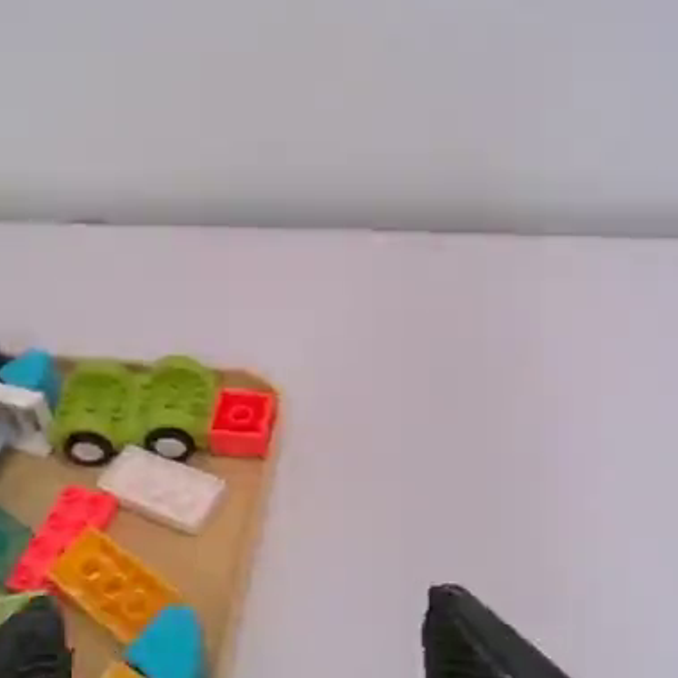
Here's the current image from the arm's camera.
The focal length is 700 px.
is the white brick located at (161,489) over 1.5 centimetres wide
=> Yes
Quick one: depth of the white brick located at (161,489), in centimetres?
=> The camera sees the white brick located at (161,489) at a depth of 37.8 centimetres.
